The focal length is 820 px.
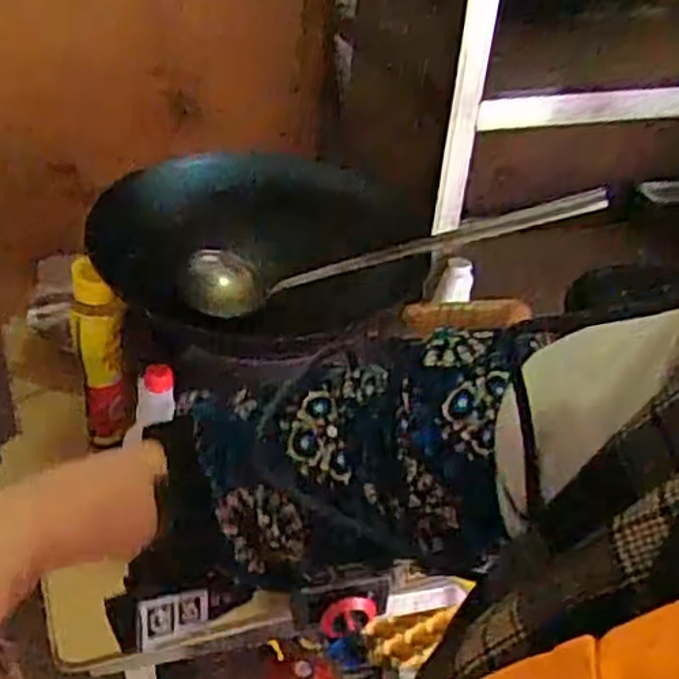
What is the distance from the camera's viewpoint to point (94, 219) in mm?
953

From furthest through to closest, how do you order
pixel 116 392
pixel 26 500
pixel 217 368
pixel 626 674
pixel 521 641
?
pixel 116 392, pixel 217 368, pixel 26 500, pixel 521 641, pixel 626 674

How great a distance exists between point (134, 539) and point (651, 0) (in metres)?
1.274

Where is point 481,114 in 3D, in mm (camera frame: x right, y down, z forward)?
(161, -257, 1022)

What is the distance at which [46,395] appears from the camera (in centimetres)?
110.4

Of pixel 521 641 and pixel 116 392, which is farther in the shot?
pixel 116 392

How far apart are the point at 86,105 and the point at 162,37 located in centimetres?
16.8

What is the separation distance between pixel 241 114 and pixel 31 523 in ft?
4.060

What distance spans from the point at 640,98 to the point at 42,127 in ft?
2.957

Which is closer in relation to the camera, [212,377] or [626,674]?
[626,674]

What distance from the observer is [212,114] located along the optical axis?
1470 millimetres

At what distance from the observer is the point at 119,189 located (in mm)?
950

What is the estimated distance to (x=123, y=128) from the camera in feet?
4.618

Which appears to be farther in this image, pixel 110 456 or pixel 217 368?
pixel 217 368

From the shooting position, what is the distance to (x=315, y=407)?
39.5 centimetres

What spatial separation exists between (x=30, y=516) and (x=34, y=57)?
3.623 ft

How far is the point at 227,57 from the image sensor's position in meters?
1.392

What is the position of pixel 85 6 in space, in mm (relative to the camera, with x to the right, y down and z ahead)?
(-369, -475, 1228)

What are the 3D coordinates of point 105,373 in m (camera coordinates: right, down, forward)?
(-0.284, 0.041, 0.981)

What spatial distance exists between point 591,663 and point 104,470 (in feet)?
0.740

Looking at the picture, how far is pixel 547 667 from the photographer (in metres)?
0.240

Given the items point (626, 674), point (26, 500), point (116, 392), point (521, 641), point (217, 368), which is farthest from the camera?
point (116, 392)

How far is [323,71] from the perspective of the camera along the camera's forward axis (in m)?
1.513
